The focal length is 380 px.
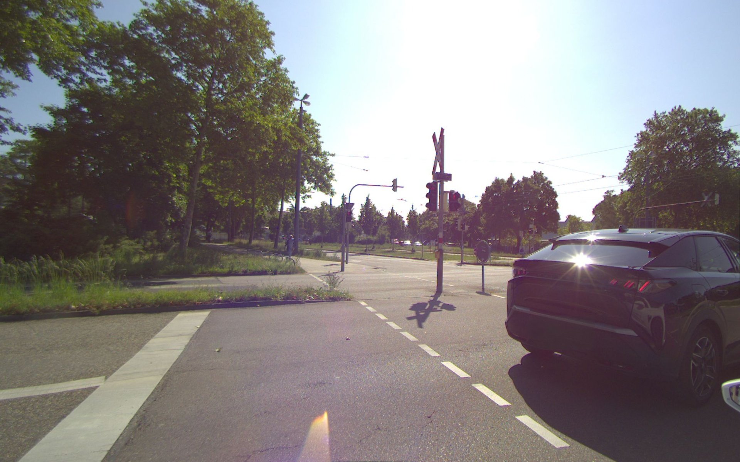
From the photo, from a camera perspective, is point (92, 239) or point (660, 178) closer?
point (92, 239)

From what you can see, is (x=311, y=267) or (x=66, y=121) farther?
(x=66, y=121)

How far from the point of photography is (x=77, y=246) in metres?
18.4

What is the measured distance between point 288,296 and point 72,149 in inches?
841

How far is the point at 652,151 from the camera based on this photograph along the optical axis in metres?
46.0

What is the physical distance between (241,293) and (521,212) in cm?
5555

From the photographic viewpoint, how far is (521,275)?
3.80m

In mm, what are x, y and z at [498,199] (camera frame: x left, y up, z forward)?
(-21457, 5618, 65009)

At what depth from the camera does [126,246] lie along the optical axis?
711 inches

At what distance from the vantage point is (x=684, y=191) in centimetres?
4202

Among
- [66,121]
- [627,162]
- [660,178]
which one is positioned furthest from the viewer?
[627,162]

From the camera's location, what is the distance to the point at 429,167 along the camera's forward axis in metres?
11.0

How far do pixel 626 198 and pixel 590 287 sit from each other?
185 feet

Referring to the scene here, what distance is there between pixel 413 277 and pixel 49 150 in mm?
22082

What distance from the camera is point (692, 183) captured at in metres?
41.8

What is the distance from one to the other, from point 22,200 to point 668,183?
5708cm

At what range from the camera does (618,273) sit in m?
3.23

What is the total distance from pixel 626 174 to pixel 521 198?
13.5m

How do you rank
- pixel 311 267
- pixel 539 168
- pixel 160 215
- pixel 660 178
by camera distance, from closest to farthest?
pixel 311 267
pixel 160 215
pixel 660 178
pixel 539 168

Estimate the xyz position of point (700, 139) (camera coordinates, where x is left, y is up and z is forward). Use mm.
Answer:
(-37376, 10364, 43303)

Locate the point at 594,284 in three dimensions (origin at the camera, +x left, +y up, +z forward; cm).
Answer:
(-193, -43, 331)

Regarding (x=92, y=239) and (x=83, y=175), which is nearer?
(x=92, y=239)

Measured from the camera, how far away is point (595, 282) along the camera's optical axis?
3183 millimetres
